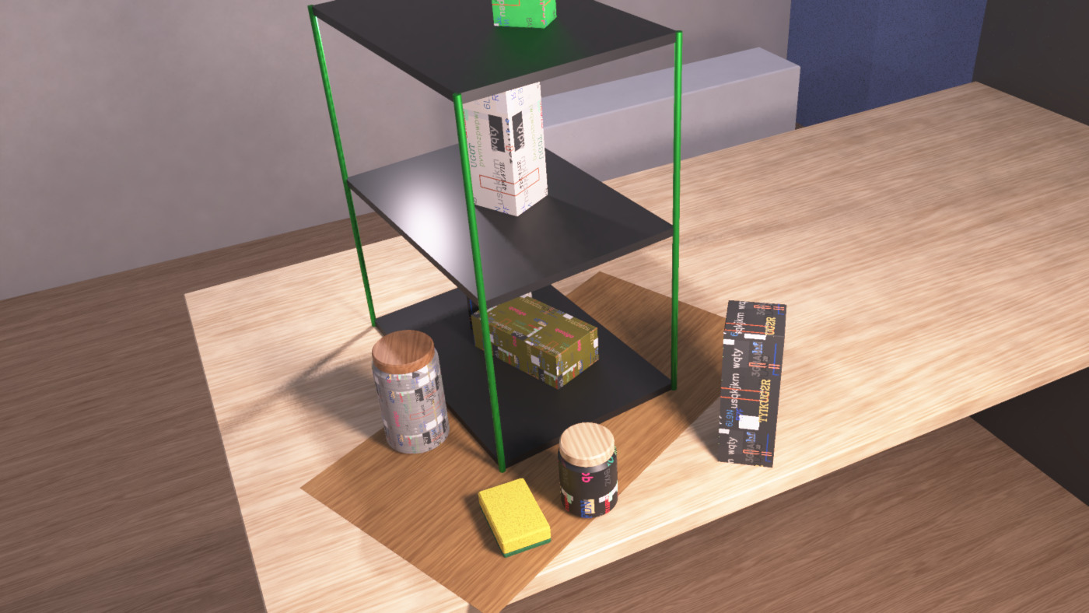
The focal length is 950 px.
The distance separating the jar seen at [410, 391] and the box seen at [751, 382] is roughly 1.4 feet.
Of the spot at pixel [154, 566] and the box seen at [751, 382], the shallower in depth is the box seen at [751, 382].
The distance from the camera to the jar seen at [410, 391] comes out to 3.9 feet.
From where the picture was taken, the spot at pixel [660, 422] is about 4.1 feet away.
The distance from the camera to the spot at pixel [586, 141] is 7.9 feet.
From where the picture was taken, the spot at pixel [537, 207] is about 4.1 feet away.
The spot at pixel [583, 336] lies at roughly 4.3 feet from the camera.
The camera is separated from the spot at pixel [410, 443] by 4.0 feet.
